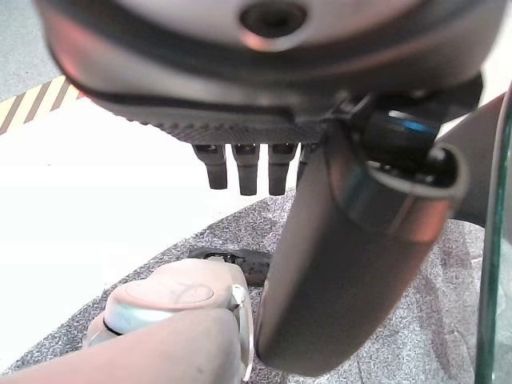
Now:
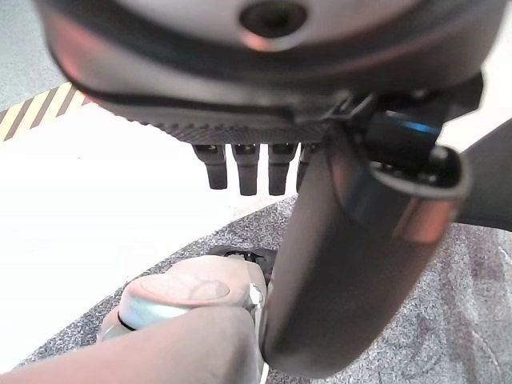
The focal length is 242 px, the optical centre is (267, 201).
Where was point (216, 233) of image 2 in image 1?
[195, 235]
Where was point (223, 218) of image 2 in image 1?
[202, 221]
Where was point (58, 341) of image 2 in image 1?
[35, 353]
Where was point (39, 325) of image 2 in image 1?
[15, 338]
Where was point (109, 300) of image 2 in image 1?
[87, 309]
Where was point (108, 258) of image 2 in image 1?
[84, 267]
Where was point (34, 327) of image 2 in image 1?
[10, 340]
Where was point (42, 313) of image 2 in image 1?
[17, 325]
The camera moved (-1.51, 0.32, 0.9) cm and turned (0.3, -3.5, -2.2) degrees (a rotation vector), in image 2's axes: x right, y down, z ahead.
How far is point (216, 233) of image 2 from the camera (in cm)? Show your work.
Same point in image 1: (195, 235)
Lens distortion: small
Without the rotation = (195, 235) rotated by (-0.3, 3.5, 2.2) degrees = (210, 233)
Parallax in x = 210 − 216 = -6 px, too small to triangulate
Depth by eye ≈ 49.7 cm
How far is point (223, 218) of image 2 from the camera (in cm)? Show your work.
Same point in image 1: (202, 221)
Lens distortion: small
Without the rotation = (202, 221) rotated by (-0.3, 3.5, 2.2) degrees = (217, 220)
Parallax in x = 217 − 223 = -6 px, too small to triangulate
Depth by eye ≈ 50.4 cm
